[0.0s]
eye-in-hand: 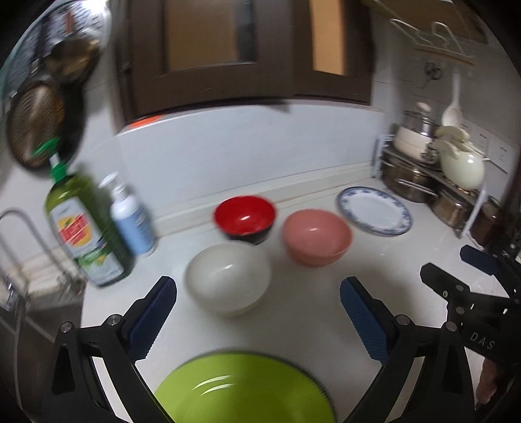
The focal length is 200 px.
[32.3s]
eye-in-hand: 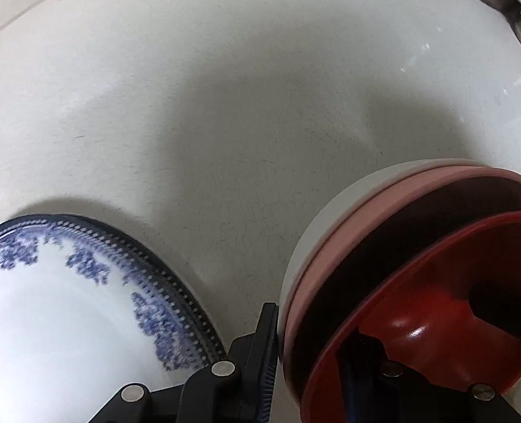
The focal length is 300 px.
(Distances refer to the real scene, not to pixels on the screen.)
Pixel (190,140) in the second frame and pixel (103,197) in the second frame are 6.7 centimetres apart.
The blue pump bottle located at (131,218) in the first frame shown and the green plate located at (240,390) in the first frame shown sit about 31.8 centimetres from each other.
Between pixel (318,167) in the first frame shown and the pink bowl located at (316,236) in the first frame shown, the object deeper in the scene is pixel (318,167) in the first frame shown.
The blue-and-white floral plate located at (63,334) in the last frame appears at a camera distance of 14.8 centimetres.
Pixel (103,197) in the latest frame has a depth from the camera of 17.4 centimetres.
